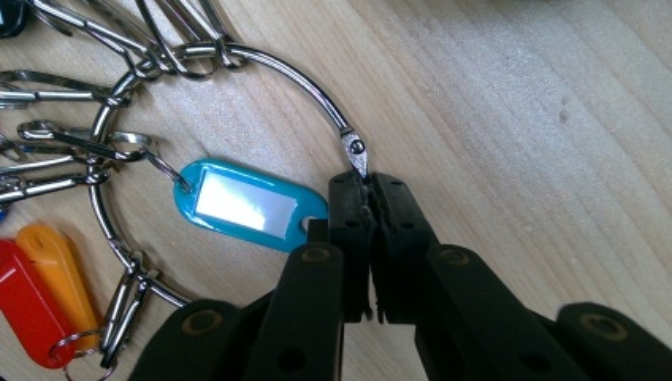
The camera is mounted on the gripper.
Operator: Locate a teal tag and estimate the distance from the camera (centimetres). It may not be in the frame, in which case answer "absent".
Robot: (243, 205), 11 cm
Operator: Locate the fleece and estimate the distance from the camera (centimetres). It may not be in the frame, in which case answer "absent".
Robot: absent
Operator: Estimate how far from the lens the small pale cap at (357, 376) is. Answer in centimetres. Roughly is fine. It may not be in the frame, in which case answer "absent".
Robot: absent
Operator: Along the viewing direction, how far away is the spot at (492, 319) (centimetres)? Roughly is fine.
Robot: 5
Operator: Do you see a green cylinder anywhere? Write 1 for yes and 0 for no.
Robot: 0
Operator: which of the spot at (438, 267) and the spot at (409, 354) does the camera see from farther away
Robot: spot at (409, 354)
